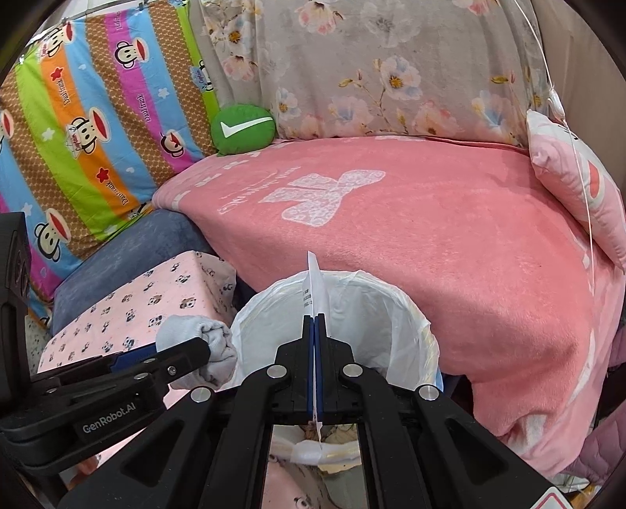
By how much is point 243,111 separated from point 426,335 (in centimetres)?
133.5

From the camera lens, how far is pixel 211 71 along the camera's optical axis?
961 millimetres

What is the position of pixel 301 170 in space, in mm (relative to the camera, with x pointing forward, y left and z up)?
(687, 33, 247)

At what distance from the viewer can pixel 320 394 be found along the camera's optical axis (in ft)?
0.24

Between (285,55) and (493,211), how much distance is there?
40.49 inches

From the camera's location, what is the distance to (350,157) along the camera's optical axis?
0.71m

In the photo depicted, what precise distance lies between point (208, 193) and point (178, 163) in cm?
53.6

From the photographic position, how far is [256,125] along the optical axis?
44.34 inches

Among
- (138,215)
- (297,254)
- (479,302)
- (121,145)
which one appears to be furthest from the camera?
(138,215)

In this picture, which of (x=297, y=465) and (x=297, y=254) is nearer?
(x=297, y=465)

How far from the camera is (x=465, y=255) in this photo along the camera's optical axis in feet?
0.96

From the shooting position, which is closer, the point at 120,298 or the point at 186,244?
the point at 120,298

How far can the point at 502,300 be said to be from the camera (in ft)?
0.74

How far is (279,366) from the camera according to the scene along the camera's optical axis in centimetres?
8.0

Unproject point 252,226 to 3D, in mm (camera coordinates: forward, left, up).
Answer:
(491, 125, 59)

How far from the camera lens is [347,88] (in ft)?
2.61

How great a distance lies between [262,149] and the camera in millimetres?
1055

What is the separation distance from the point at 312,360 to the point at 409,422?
4.6 centimetres

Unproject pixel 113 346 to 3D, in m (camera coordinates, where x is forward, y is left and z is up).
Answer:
(0.326, 0.388, -0.173)

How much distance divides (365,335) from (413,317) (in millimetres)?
142

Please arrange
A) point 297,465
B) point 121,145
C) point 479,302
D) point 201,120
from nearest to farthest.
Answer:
point 297,465 → point 479,302 → point 121,145 → point 201,120

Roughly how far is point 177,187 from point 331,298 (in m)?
0.91
